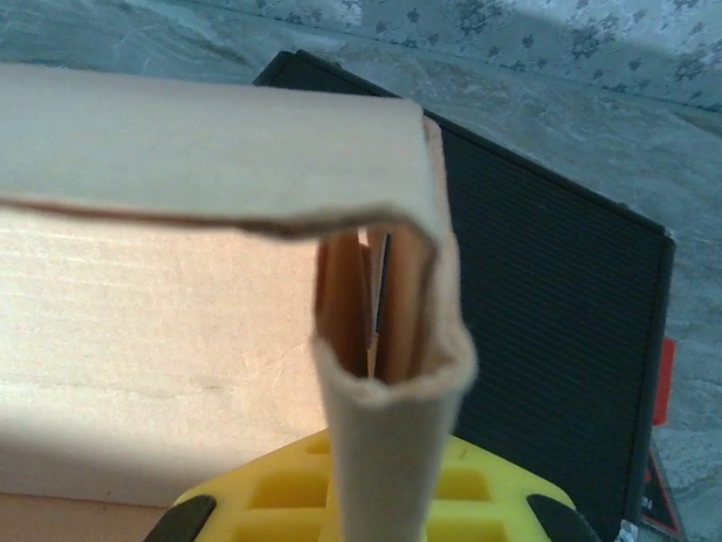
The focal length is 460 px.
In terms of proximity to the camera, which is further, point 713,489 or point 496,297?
point 713,489

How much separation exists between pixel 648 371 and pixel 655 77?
37.1 centimetres

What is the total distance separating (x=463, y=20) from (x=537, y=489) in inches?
18.06

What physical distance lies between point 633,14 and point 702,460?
1.245ft

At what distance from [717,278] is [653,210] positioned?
75mm

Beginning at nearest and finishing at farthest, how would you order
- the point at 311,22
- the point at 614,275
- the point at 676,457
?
the point at 614,275
the point at 676,457
the point at 311,22

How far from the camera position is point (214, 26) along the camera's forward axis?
1.317 ft

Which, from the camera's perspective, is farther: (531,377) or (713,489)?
(713,489)

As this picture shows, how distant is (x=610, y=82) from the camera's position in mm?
477

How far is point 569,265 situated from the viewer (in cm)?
27.2

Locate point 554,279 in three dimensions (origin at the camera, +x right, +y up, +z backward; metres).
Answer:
(0.113, -0.005, -0.265)

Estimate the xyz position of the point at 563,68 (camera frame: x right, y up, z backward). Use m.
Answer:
(0.208, 0.209, -0.466)

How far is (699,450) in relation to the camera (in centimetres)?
30.3

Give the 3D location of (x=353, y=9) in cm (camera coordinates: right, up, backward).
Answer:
(-0.7, 24.6, -42.9)

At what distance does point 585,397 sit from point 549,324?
4.1cm

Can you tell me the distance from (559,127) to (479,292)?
25.2 cm

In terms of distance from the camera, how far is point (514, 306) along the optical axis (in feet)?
0.830

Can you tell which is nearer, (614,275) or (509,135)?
(614,275)

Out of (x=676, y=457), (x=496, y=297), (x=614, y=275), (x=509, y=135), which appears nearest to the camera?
(x=496, y=297)

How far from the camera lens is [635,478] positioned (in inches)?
8.67

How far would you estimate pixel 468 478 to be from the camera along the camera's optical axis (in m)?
0.070

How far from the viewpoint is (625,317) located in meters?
0.262

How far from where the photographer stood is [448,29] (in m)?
0.440
